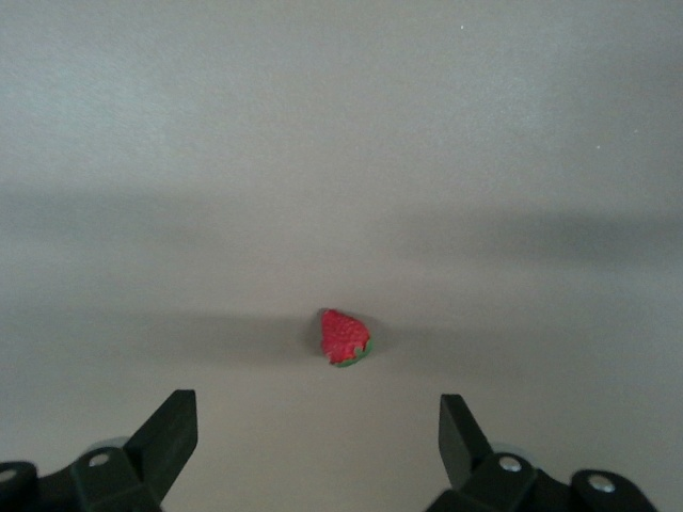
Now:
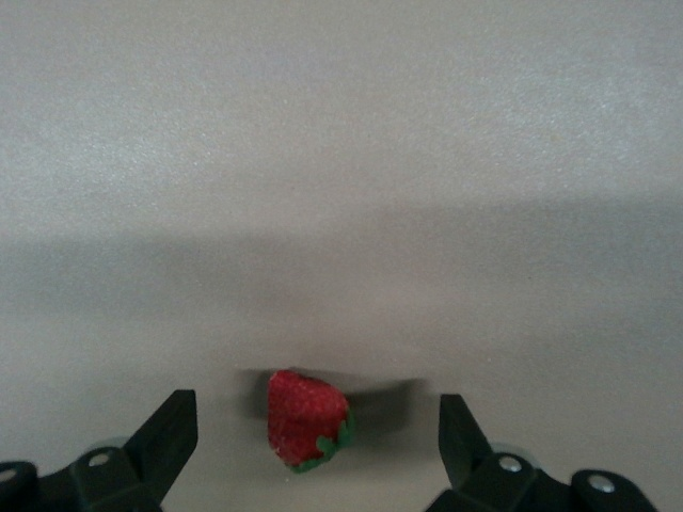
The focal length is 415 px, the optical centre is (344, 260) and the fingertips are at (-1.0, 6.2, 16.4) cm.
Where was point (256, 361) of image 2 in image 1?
[306, 301]
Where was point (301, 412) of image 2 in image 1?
[342, 333]
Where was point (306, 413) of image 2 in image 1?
[346, 334]
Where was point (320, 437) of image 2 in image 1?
[353, 349]
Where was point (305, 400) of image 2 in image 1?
[345, 327]
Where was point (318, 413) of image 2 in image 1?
[353, 335]
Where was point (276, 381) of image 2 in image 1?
[325, 315]
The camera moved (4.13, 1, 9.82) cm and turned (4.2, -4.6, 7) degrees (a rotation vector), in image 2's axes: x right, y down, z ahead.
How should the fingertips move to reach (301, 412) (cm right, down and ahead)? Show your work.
In image 1: (342, 333)
Lens distortion: small
With the camera's turn undone = (342, 333) rotated by (-4.2, 4.6, -7) degrees = (387, 363)
Disparity in x = 387 - 301 = 86 px
Pixels from centre = 387 - 344 = 43 px
Depth = (focal length * move right - pixels from centre * move ahead) / disparity = (415 * 4.13 - 43 * 9.82) / 86 = (1713.95 - 422.26) / 86 = 1291.69 / 86 = 15.0 cm
Right of the camera = (x - centre x) * depth / focal length = (301 - 344) * 15.0 / 415 = -1.6 cm
Down from the camera = (y - centre y) * depth / focal length = (412 - 260) * 15.0 / 415 = 5.5 cm
From the fingertips = (right, down, depth) - fingertips = (-1.6, 5.5, 15.0) - (-1.0, 6.2, 16.4) = (-0.6, -0.7, -1.4) cm
Between the fingers? yes
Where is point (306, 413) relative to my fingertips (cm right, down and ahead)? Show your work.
In image 1: (346, 334)
Lens distortion: small
With the camera's turn undone = (346, 334) rotated by (-4.2, 4.6, -7) degrees = (391, 363)
Disparity in x = 391 - 306 = 85 px
Pixels from centre = 391 - 344 = 47 px
Depth = (focal length * move right - pixels from centre * move ahead) / disparity = (415 * 4.13 - 47 * 9.82) / 85 = (1713.95 - 461.54) / 85 = 1252.41 / 85 = 14.7 cm
Right of the camera = (x - centre x) * depth / focal length = (306 - 344) * 14.7 / 415 = -1.3 cm
Down from the camera = (y - centre y) * depth / focal length = (413 - 260) * 14.7 / 415 = 5.4 cm
From the fingertips = (right, down, depth) - fingertips = (-1.3, 5.4, 14.7) - (-1.0, 6.2, 16.4) = (-0.3, -0.8, -1.7) cm
Between the fingers? yes
